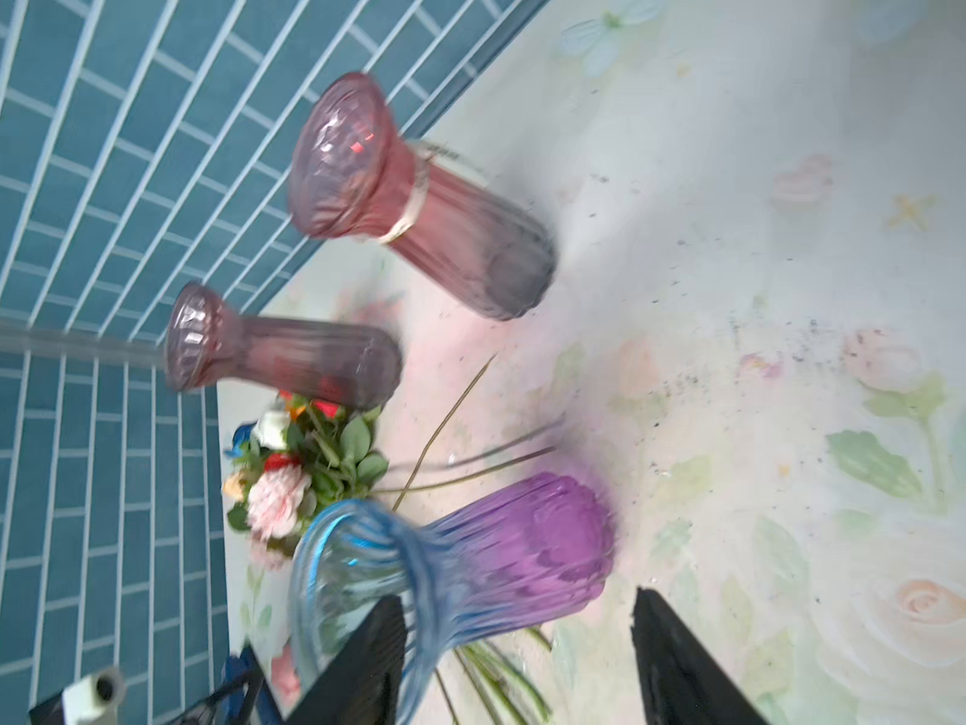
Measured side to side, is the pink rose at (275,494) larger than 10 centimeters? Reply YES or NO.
NO
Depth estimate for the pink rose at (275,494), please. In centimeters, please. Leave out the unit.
45.4
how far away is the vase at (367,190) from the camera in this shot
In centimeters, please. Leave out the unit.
24.4
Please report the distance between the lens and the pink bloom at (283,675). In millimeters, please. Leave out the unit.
590
